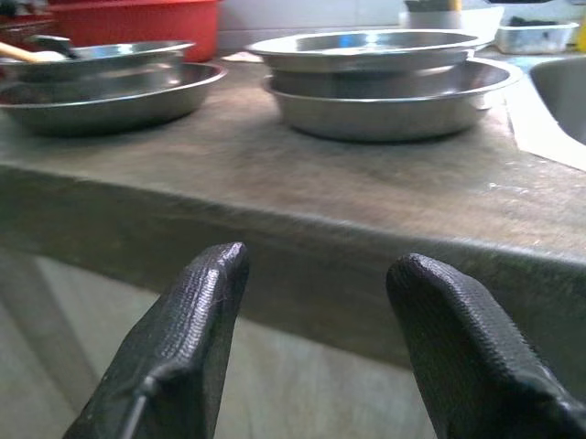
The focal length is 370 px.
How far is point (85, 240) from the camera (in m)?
0.232
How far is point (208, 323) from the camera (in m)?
0.065
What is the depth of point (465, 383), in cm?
6.5
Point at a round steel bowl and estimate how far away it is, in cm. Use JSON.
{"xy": [422, 104], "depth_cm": 19.0}
